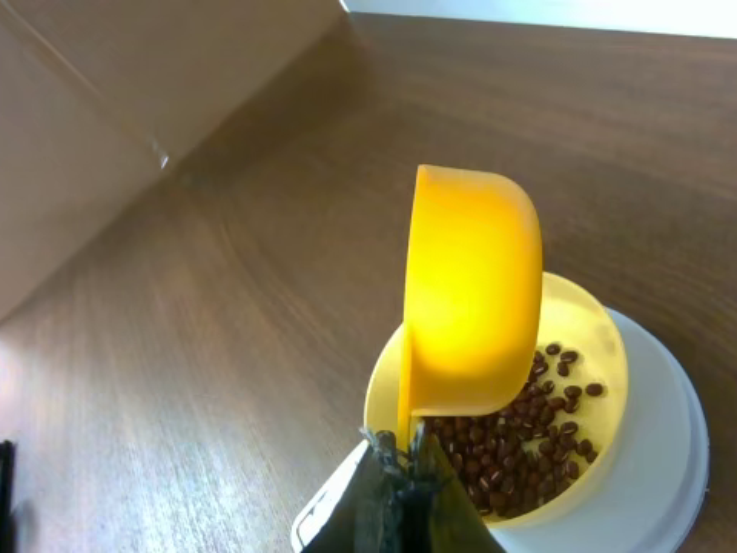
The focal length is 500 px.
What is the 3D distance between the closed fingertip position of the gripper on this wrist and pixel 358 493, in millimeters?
28

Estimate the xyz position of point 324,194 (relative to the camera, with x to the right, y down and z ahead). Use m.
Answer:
(-0.046, -0.090, 0.554)

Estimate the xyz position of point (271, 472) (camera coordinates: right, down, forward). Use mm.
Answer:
(-68, 138, 359)

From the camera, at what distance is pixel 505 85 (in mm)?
499

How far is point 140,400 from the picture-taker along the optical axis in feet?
1.647

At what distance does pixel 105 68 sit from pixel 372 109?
44.7cm

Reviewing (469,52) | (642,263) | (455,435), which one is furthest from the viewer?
(469,52)

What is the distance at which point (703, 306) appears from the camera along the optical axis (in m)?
0.261

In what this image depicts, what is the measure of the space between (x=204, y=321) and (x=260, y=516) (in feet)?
0.781

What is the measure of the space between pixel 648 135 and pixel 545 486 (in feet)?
0.923

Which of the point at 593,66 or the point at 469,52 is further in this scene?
the point at 469,52

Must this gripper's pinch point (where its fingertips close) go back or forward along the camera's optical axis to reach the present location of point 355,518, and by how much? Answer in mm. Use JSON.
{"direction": "back", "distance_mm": 32}

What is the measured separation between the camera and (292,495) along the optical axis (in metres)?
0.337

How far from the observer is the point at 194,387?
0.468 m

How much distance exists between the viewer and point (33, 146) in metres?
0.788

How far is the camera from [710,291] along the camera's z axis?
26.4 cm

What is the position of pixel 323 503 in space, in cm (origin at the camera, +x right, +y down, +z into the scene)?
(-2.6, 13.4, 29.8)

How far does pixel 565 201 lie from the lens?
361mm

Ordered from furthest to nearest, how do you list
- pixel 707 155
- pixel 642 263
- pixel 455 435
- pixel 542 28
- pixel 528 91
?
pixel 542 28, pixel 528 91, pixel 707 155, pixel 642 263, pixel 455 435

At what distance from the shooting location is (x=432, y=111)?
0.543m

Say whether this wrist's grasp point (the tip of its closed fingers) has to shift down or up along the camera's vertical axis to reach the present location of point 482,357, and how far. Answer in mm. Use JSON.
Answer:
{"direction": "up", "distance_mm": 18}

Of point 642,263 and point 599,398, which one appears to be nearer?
point 599,398

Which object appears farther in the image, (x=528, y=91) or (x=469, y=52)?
(x=469, y=52)

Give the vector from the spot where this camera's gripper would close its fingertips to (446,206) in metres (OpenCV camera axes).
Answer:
(0.009, -0.050, 0.014)

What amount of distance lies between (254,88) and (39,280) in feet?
1.571

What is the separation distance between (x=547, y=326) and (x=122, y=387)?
45.5 cm

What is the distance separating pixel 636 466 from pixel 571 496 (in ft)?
0.152
